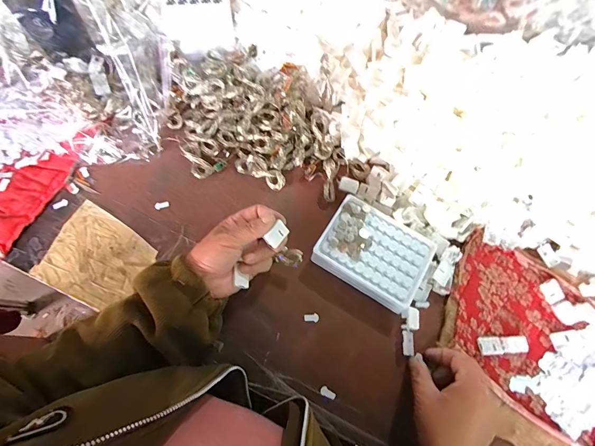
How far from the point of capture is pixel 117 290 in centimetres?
39.9

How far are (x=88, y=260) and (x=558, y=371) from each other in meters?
0.582

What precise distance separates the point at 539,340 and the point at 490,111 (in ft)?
0.951

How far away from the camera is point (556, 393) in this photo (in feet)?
1.257

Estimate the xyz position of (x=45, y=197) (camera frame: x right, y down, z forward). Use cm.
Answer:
(-32.3, -3.2, 42.4)

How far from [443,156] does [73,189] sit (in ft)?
1.608

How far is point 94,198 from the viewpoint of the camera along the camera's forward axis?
1.460ft

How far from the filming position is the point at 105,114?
455mm

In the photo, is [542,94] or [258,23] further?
[258,23]

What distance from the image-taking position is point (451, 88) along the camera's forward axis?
420 millimetres

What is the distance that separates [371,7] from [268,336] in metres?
0.471

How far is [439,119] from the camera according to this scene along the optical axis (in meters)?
0.431

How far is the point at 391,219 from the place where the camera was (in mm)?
427

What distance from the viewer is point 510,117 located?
41.9 cm

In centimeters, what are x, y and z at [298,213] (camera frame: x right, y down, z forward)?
(0.2, -1.3, 45.6)

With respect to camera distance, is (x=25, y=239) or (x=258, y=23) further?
(x=258, y=23)

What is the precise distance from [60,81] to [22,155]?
0.111m

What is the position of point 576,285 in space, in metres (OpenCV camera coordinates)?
(0.347, 0.077, 0.411)

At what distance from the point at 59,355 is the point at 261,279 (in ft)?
0.698

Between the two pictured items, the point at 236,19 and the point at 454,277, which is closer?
the point at 454,277

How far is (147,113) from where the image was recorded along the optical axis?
1.466 ft
